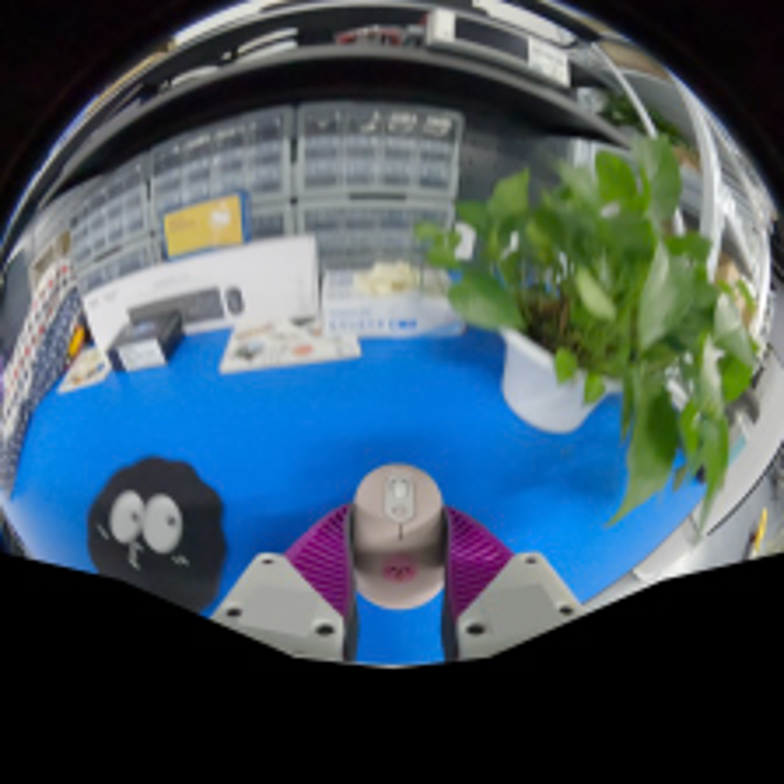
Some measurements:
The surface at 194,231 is 19 centimeters above the table.
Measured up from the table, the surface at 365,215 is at 17 centimeters.
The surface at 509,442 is 0 centimeters above the table.
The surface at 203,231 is 19 centimeters above the table.
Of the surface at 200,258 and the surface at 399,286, the surface at 200,258 is higher.
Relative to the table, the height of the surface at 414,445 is 0 centimeters.
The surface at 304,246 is 13 centimeters above the table.
